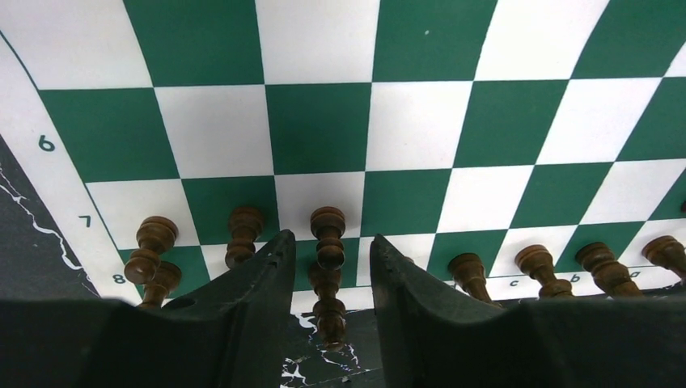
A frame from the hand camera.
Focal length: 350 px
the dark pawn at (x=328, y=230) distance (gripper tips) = 0.004 m
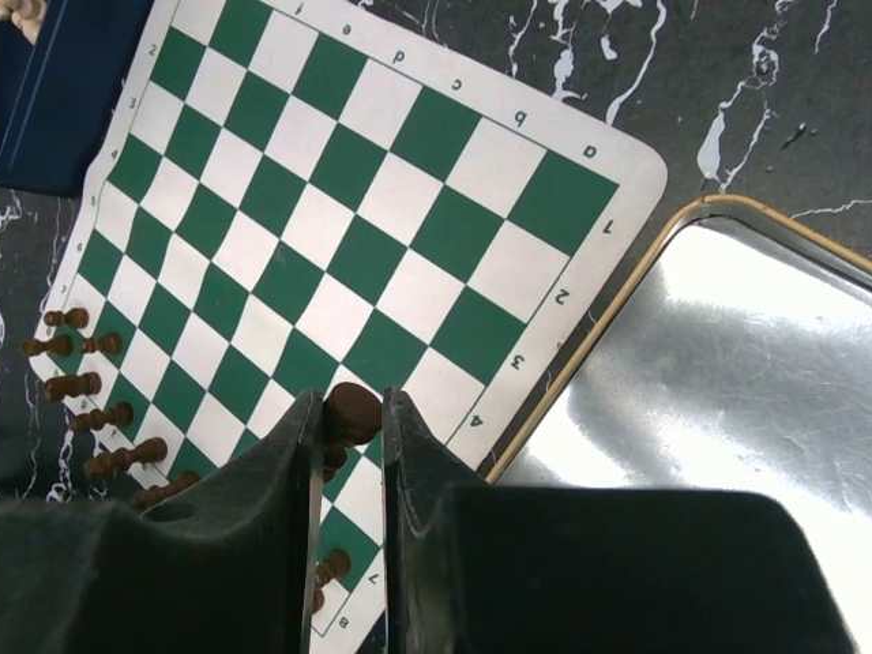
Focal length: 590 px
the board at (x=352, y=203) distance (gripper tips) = 0.193 m
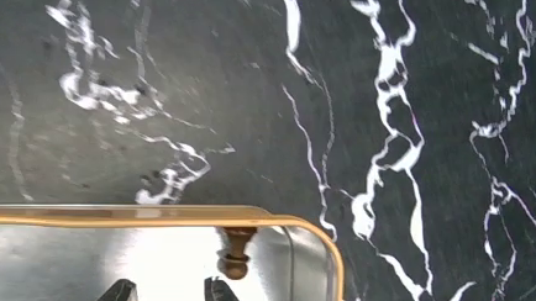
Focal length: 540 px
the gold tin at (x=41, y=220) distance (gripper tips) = 0.049 m
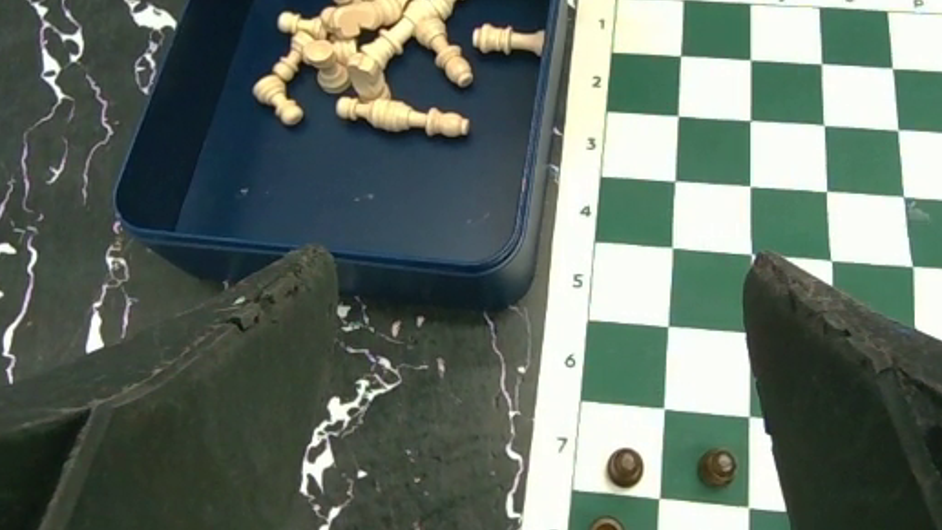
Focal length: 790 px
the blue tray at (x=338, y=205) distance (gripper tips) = 0.267 m
